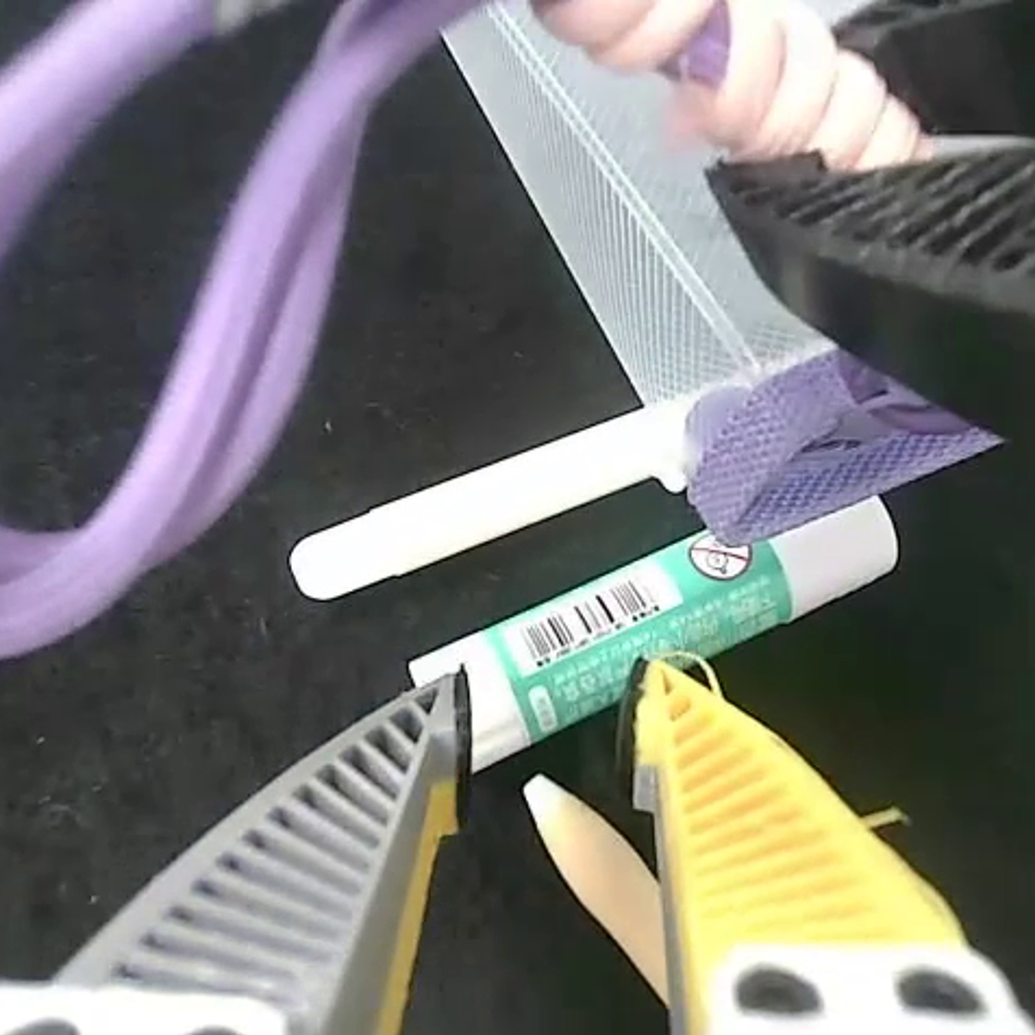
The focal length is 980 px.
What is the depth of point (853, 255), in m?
0.10
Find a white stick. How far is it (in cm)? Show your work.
Position in the image: (488, 505)
Edges: (488, 466), (511, 534)
Apparent span = sqrt((511 - 488)**2 + (534 - 466)**2) = 72 px
Actual span ~ 1.4 cm
Distance = focal length * actual span / apparent span = 980 * 1.4 / 72 = 19.1 cm
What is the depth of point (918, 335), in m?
0.10
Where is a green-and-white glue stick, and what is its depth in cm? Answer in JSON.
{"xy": [651, 625], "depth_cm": 18.3}
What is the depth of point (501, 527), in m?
0.19
